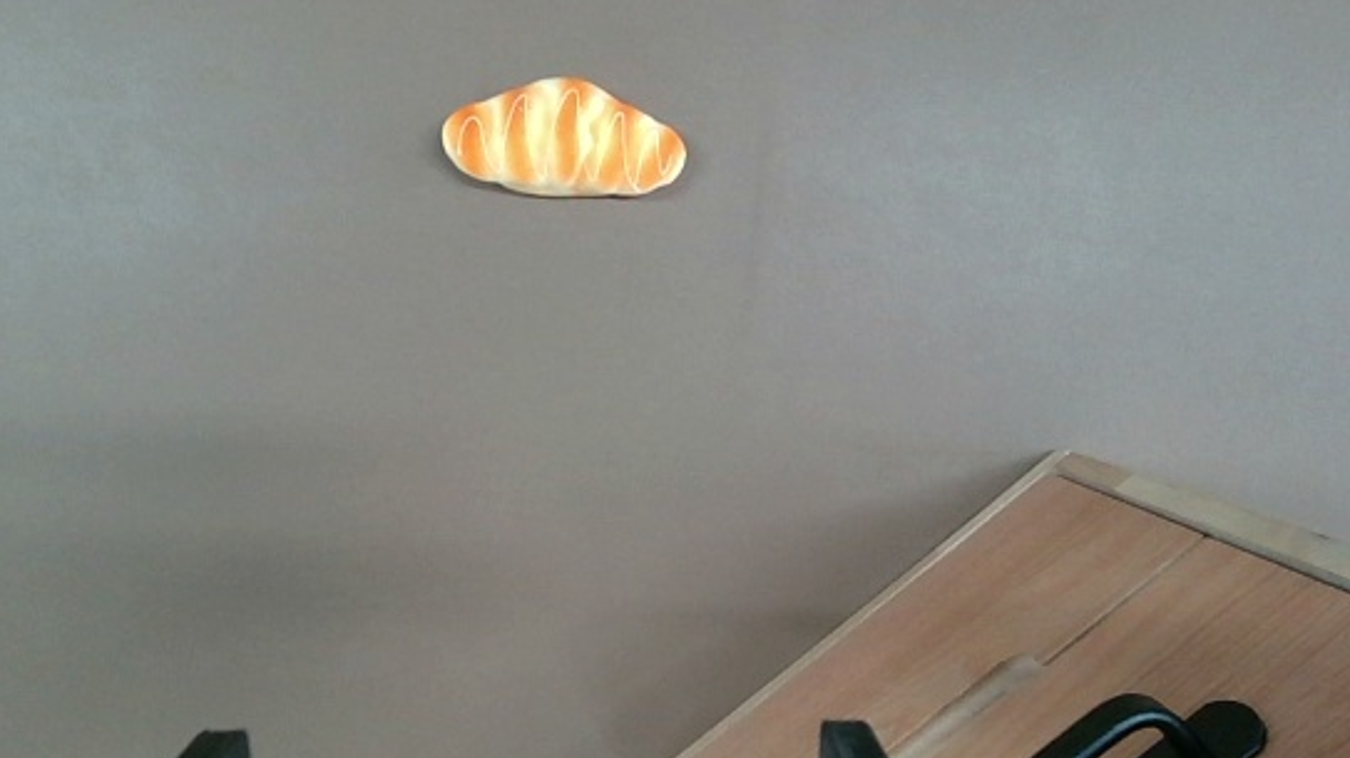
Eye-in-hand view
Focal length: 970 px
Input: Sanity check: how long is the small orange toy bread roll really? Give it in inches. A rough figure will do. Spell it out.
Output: Five inches.
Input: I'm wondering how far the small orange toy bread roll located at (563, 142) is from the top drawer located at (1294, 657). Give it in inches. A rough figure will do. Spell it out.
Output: Sixteen inches.
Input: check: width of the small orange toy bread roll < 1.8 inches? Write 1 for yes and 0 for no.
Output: 0
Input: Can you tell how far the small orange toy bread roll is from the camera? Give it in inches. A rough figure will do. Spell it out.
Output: Twenty-one inches.
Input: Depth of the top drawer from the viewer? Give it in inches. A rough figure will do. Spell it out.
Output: Thirteen inches.
